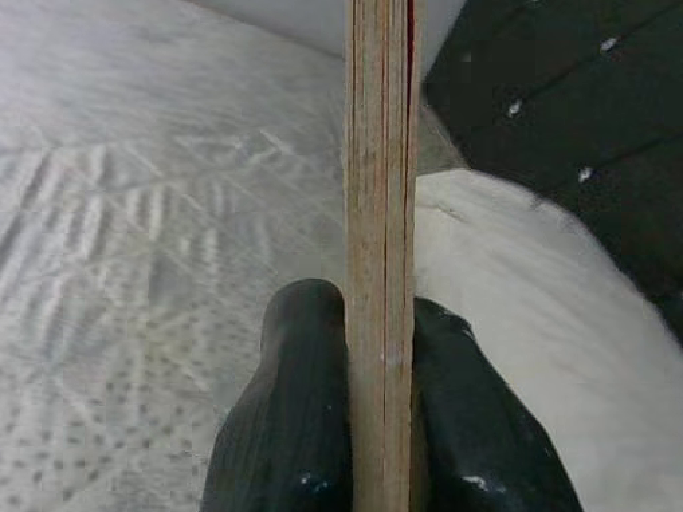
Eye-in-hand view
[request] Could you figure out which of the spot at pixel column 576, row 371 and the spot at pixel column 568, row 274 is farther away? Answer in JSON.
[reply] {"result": "spot at pixel column 568, row 274"}
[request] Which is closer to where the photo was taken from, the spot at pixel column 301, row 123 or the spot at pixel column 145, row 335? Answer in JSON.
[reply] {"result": "spot at pixel column 145, row 335"}
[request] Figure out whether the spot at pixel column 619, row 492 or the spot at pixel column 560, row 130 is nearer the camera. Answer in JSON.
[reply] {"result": "spot at pixel column 619, row 492"}
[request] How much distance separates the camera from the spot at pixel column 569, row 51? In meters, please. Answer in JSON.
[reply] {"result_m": 1.050}
